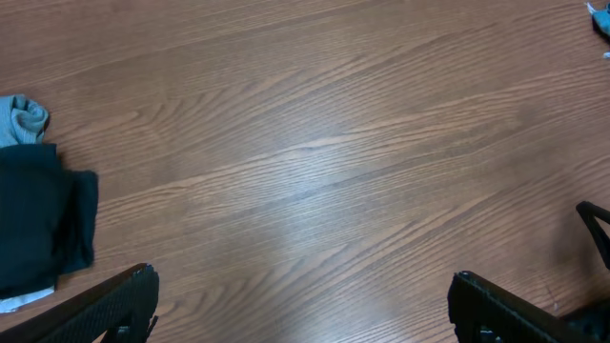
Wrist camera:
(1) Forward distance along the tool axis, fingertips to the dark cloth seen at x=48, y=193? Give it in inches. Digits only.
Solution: 9.1
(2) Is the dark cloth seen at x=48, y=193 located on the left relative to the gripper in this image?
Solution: Yep
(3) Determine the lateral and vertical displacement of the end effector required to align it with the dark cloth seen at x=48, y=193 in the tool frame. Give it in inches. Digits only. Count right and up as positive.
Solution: (-11.6, -4.1)
